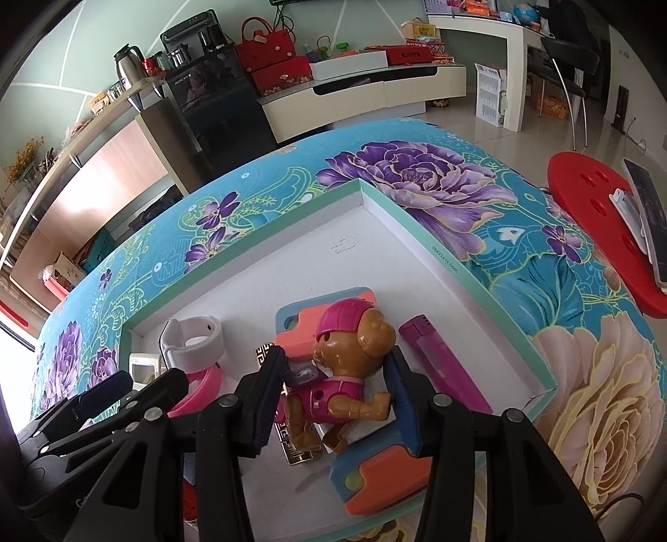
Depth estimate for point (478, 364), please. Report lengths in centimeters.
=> approx. 13.9 centimeters
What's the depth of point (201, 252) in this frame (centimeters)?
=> approx. 27.1 centimeters
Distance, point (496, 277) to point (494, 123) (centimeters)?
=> approx. 162.8 centimeters
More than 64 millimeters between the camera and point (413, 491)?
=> yep
